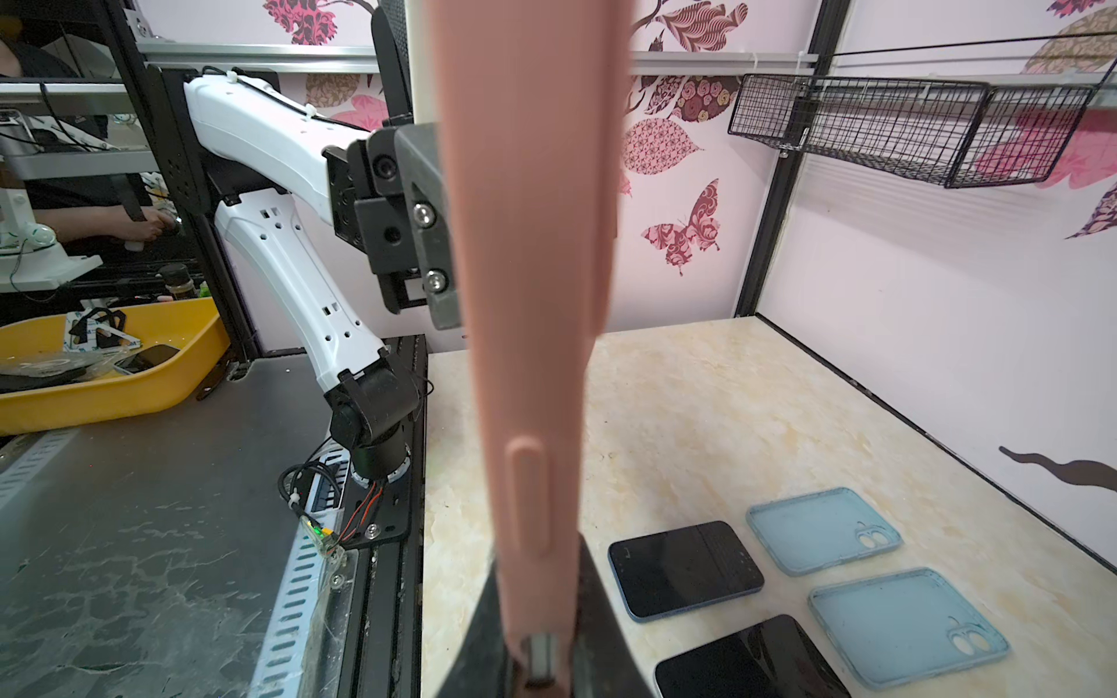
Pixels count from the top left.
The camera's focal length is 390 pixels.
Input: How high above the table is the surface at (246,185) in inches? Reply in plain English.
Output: Its height is 12.3 inches.
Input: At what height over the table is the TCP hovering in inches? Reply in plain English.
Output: The tips are 12.0 inches up.
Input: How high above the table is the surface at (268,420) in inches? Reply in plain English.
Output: It's 0.0 inches up.
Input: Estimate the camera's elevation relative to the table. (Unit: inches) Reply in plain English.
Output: The camera is at 15.6 inches.
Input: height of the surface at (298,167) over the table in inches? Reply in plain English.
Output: It's 13.4 inches up.
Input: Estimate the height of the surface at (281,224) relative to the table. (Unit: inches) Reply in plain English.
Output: It's 10.9 inches up.
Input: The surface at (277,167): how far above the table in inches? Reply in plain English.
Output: Its height is 13.3 inches.
